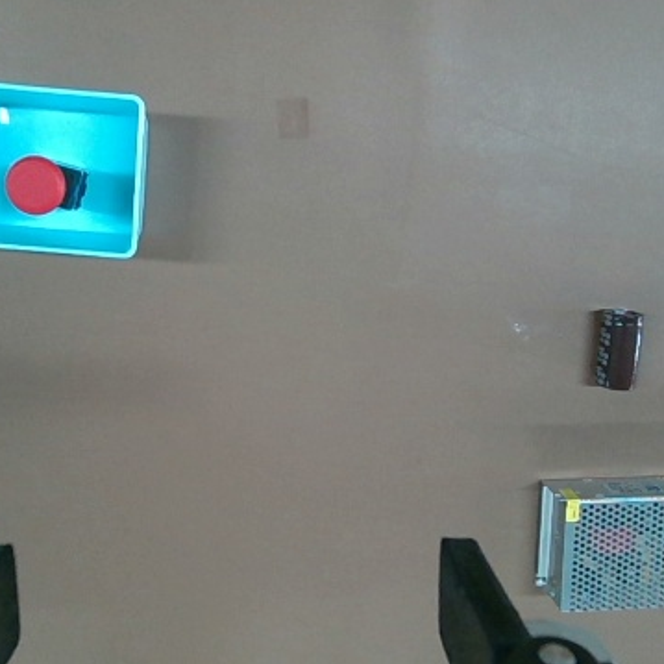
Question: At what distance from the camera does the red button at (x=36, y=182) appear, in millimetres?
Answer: 468 millimetres.

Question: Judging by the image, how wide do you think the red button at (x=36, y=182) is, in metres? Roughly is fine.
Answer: 0.04 metres.

